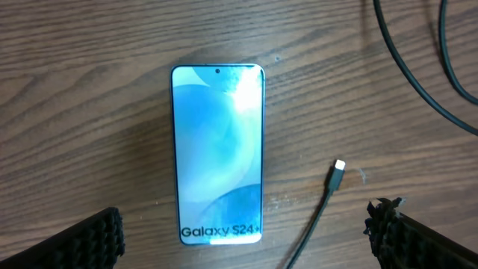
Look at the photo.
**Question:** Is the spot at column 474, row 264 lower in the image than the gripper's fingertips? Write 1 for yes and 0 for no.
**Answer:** 1.

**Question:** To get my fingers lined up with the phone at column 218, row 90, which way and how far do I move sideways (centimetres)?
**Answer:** That's 1.6 centimeters to the left.

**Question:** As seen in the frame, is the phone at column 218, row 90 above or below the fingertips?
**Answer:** The phone at column 218, row 90 appears above the fingertips in the frame.

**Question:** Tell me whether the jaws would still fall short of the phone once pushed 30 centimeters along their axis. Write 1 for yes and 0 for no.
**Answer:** 0

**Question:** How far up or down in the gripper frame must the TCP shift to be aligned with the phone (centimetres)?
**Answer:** I'd say 1.8 centimeters up.

